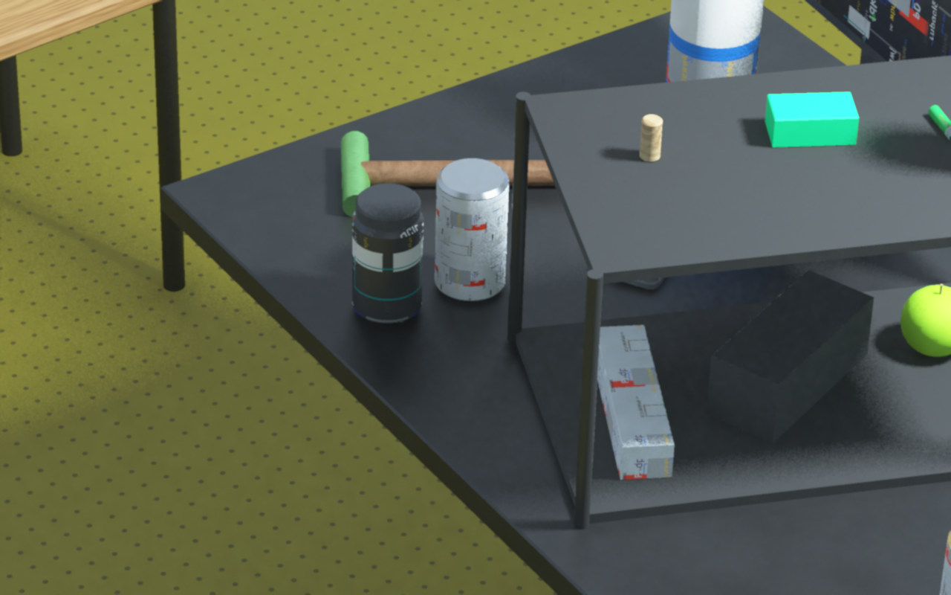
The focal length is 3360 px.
Question: Between the surface at 658,460 and the surface at 409,204, what's the distance?
Answer: Close to 0.34 m.

Question: Give the depth of the block at 811,120 relative to the camera.
Answer: Looks like 2.86 m.

Question: What depth does the camera see the surface at 658,460 at?
Answer: The surface at 658,460 sits about 2.90 m away.

Question: What's the depth to the cylinder at 651,137?
Answer: Somewhere near 2.83 m.

Question: Give the depth of the box at 634,404 relative to the camera.
Answer: That's 2.93 m.

Question: Say how far the jar at 387,253 is from the box at 634,404.
Answer: It's about 0.28 m.

Question: please estimate depth for the jar at 387,253
Answer: The depth is 3.04 m.

Question: Can you tell how far the surface at 839,467 is from the camera?
Answer: Depth: 2.93 m.

